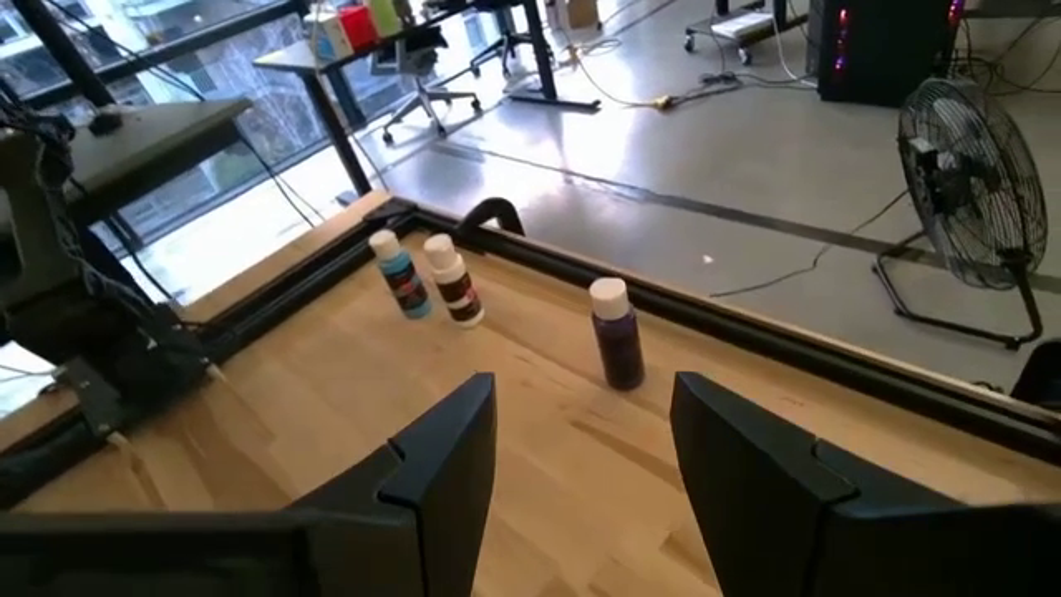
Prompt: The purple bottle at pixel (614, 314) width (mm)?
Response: 32

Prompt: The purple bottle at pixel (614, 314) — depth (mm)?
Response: 399

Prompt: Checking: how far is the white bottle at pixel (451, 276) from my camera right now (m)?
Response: 0.521

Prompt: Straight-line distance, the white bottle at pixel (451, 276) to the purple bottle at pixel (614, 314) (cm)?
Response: 18.9

